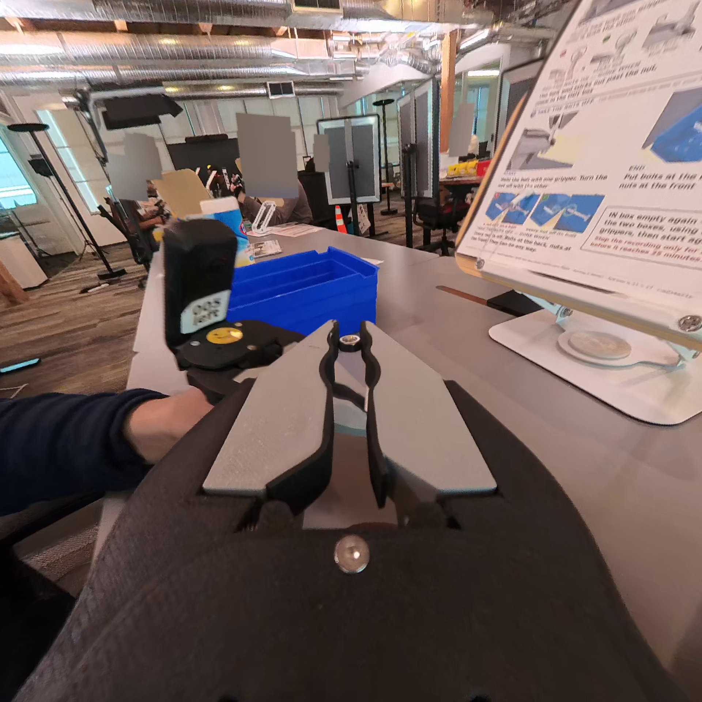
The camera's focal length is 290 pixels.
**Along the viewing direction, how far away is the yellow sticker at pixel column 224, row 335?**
23.1 centimetres

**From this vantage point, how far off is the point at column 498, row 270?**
33.1 centimetres

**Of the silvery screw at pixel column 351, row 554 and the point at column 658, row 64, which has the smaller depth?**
the silvery screw at pixel column 351, row 554

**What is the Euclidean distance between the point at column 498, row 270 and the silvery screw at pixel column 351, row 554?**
34.8 centimetres

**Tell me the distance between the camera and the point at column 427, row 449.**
7.2 centimetres

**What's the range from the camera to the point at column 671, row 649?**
15.8 centimetres

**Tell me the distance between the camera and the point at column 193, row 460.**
6.9 centimetres

